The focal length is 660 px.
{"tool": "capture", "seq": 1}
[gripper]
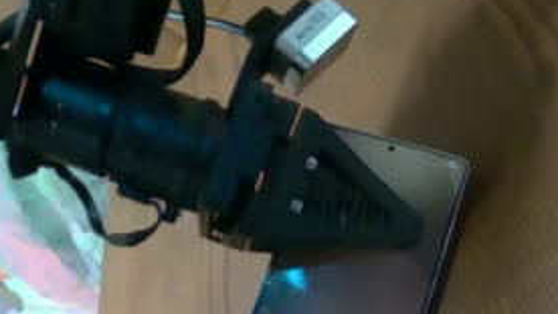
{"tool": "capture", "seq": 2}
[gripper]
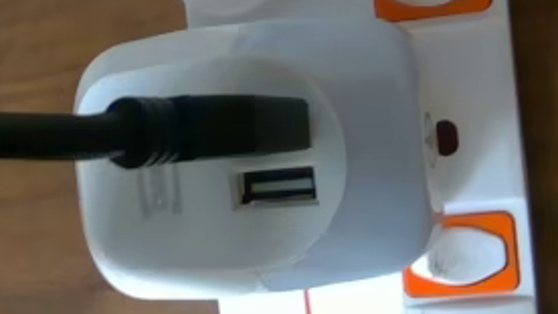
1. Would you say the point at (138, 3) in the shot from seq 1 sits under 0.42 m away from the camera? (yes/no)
yes
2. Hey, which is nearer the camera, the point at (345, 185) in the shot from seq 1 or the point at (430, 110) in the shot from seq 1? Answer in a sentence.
Between the point at (345, 185) in the shot from seq 1 and the point at (430, 110) in the shot from seq 1, the lens is nearest to the point at (345, 185) in the shot from seq 1.
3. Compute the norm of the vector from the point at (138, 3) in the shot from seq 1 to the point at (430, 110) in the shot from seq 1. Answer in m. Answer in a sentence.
The point at (138, 3) in the shot from seq 1 and the point at (430, 110) in the shot from seq 1 are 0.182 m apart.
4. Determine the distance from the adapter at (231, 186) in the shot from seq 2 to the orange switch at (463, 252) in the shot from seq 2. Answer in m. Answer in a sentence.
The distance from the adapter at (231, 186) in the shot from seq 2 to the orange switch at (463, 252) in the shot from seq 2 is 0.050 m.
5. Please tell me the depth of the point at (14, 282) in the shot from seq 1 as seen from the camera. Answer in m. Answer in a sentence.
The point at (14, 282) in the shot from seq 1 appears at a camera distance of 1.016 m.
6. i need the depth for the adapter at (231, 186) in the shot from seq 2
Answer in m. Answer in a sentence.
The distance from the camera to the adapter at (231, 186) in the shot from seq 2 is 0.110 m.
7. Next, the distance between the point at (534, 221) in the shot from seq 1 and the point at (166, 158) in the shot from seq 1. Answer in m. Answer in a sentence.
Taking depth into account, the point at (534, 221) in the shot from seq 1 and the point at (166, 158) in the shot from seq 1 are 0.164 m apart.
